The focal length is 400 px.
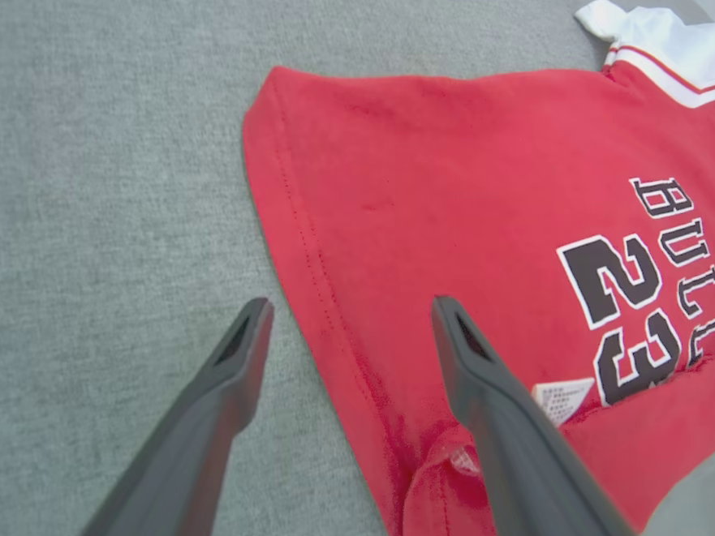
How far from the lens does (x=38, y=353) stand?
105mm

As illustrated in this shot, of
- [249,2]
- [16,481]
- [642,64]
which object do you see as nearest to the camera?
[16,481]

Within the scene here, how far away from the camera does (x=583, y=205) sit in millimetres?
210

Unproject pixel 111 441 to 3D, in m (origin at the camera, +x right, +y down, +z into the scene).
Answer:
(-0.067, 0.047, 0.107)

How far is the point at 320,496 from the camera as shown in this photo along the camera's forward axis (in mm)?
125

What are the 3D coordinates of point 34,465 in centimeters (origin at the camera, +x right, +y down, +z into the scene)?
(-8.3, 5.1, 9.9)

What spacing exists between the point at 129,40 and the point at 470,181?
0.148 meters

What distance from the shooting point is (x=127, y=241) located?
0.394ft

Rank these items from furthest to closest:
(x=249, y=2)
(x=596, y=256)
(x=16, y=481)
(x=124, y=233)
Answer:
1. (x=596, y=256)
2. (x=249, y=2)
3. (x=124, y=233)
4. (x=16, y=481)

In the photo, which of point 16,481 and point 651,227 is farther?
point 651,227

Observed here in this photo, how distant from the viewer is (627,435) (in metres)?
0.184

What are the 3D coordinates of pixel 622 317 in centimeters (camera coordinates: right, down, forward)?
(13.4, 2.5, 20.6)

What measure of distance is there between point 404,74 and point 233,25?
0.079m

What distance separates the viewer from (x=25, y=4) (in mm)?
128

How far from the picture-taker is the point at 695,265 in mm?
250

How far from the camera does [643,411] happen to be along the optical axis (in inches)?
7.53

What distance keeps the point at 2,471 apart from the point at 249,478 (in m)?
0.063

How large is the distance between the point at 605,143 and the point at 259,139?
205 mm

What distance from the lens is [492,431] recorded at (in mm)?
71

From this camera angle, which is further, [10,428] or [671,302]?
[671,302]

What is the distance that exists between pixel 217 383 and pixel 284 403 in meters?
0.055

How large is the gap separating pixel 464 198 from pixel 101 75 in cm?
14.8

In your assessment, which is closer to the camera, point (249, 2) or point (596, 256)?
point (249, 2)
